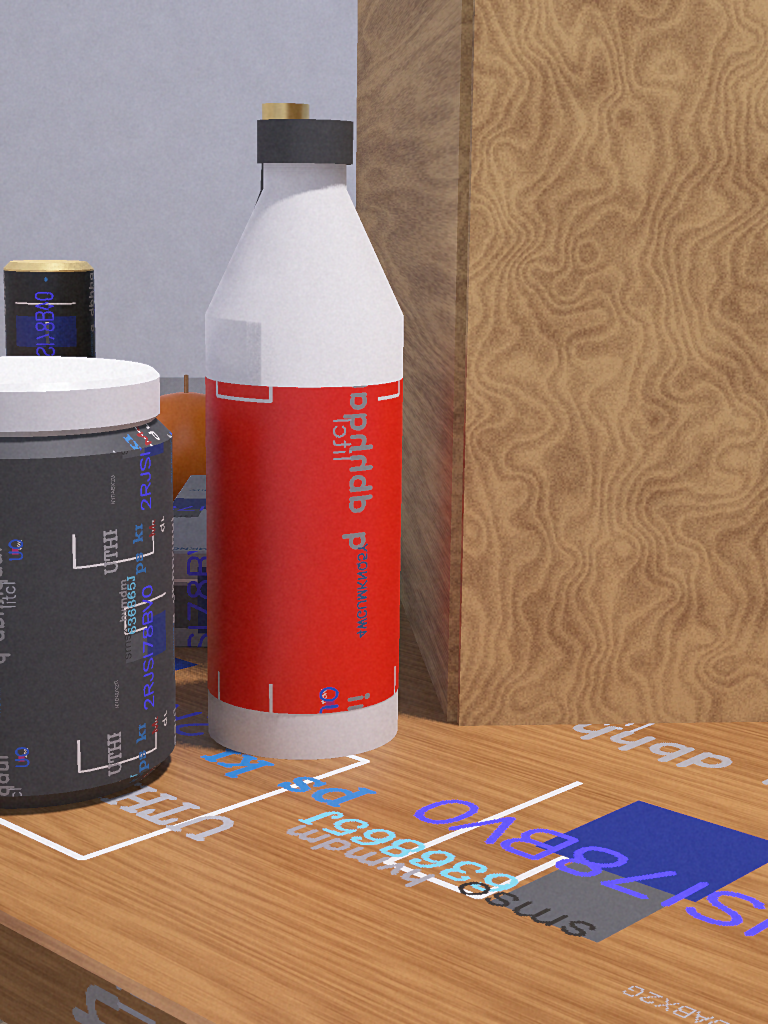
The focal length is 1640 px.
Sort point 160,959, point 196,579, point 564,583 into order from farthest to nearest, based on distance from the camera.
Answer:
point 196,579 > point 564,583 > point 160,959

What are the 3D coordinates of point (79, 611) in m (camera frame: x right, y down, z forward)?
(-0.086, 0.028, 0.463)

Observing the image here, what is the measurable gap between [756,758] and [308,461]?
0.172 meters

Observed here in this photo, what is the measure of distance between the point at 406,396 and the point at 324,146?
208 millimetres

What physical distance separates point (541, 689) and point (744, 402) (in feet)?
0.383

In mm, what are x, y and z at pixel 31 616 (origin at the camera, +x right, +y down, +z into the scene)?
(-98, 29, 458)

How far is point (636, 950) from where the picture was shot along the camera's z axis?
0.389 m

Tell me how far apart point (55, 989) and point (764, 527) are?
11.05 inches

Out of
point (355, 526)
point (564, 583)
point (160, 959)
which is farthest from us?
point (564, 583)

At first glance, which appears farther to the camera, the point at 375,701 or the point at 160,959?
the point at 375,701

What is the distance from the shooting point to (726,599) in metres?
0.552

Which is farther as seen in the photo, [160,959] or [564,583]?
[564,583]

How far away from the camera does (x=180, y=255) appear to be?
14.414ft

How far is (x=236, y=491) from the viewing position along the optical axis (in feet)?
1.670

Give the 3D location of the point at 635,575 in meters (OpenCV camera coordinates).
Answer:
(0.084, 0.021, 0.548)

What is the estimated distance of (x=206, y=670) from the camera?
614 mm

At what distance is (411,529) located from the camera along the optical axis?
2.220ft

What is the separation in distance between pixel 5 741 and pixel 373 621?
4.79 inches

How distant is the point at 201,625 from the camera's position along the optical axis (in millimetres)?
642

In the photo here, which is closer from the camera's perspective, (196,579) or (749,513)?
(749,513)

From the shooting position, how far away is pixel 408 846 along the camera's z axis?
45.0 cm

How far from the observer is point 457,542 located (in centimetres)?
54.6
